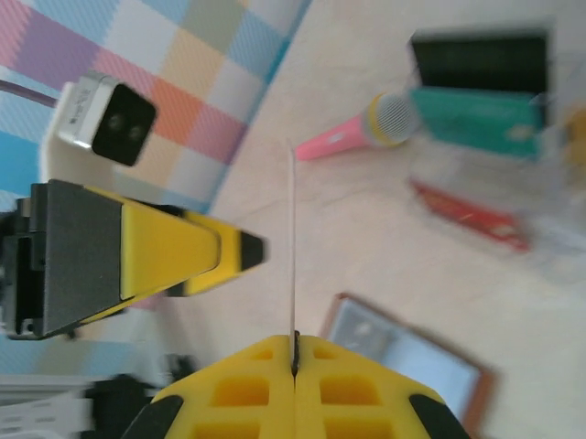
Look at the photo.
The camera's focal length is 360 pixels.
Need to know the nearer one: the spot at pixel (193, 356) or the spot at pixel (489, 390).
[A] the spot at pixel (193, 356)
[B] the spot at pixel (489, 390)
[B]
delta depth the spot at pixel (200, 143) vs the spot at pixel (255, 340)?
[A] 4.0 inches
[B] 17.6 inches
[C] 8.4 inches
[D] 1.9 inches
[C]
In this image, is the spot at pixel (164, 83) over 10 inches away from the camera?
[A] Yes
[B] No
[A]
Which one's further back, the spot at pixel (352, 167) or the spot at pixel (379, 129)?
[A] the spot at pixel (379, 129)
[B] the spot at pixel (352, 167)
[B]
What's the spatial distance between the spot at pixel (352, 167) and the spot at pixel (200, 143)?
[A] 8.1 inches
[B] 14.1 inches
[B]
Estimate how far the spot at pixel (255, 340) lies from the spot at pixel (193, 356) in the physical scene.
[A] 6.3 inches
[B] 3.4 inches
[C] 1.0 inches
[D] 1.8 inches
[A]
